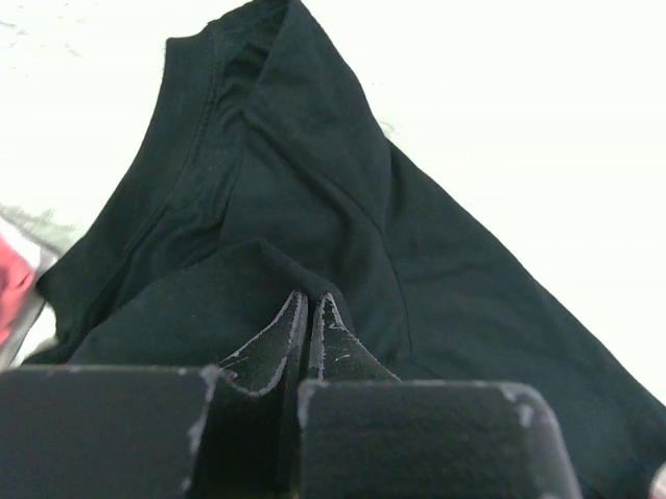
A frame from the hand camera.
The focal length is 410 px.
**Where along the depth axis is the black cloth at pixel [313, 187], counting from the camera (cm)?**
26.7

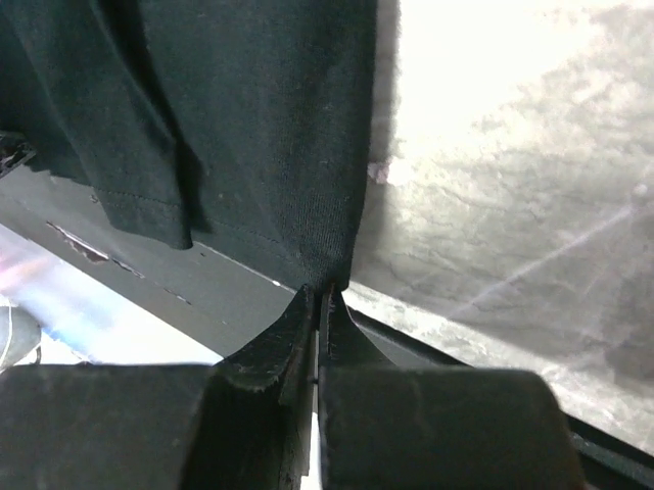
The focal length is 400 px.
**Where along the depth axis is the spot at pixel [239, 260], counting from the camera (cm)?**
18.9

